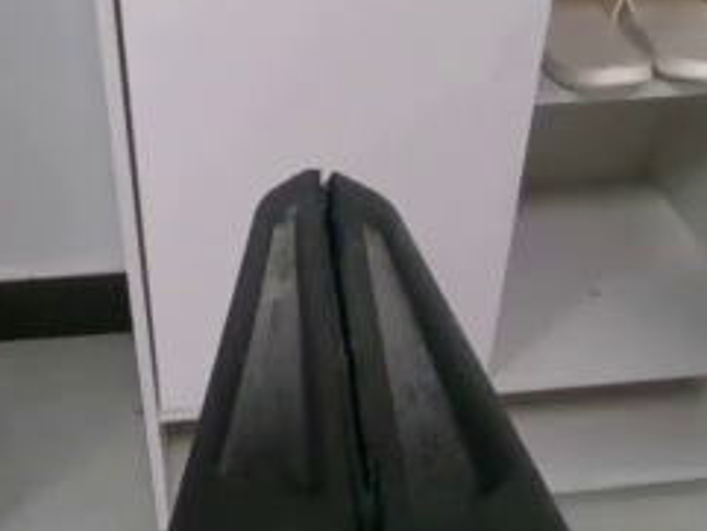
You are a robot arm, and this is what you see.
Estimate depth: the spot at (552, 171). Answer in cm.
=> 90.4 cm
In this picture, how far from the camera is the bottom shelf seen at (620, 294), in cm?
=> 79.0 cm
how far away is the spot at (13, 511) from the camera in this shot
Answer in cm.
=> 75.2 cm
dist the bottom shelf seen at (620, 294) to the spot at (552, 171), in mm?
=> 161 mm
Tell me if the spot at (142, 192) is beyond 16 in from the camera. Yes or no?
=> yes
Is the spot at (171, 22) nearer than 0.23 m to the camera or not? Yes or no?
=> no
